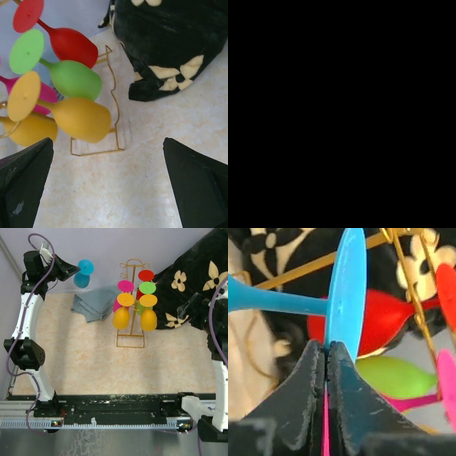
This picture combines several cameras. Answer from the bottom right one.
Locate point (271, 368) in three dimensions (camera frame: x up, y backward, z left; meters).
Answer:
(-0.041, -0.664, 0.113)

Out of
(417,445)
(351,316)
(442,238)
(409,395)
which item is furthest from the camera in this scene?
(442,238)

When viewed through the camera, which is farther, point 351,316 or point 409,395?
point 409,395

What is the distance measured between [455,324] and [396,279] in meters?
0.222

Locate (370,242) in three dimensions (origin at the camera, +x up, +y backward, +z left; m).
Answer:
(0.099, -0.401, -0.028)

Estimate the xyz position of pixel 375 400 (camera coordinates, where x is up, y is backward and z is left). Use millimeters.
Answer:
(-13, -93, -7)

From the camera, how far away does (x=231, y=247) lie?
64.8 centimetres

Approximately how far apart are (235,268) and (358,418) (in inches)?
23.84

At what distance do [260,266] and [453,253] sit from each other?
0.297m

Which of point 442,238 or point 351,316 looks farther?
point 442,238

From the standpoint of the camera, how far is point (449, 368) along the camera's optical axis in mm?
350

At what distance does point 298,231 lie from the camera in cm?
60.8

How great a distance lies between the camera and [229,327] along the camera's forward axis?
2.012ft

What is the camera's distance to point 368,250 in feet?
1.996

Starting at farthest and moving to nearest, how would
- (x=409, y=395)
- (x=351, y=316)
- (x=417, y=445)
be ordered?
(x=409, y=395) > (x=351, y=316) > (x=417, y=445)

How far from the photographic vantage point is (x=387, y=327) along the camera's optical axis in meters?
0.464

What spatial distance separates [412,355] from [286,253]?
1.539 feet

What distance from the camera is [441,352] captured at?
1.125 ft

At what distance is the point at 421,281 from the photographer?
0.632 metres

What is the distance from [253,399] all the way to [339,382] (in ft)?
1.765

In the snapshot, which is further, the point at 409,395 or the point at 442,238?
the point at 442,238

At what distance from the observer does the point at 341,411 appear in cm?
8.6

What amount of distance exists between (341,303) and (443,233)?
49.6 cm
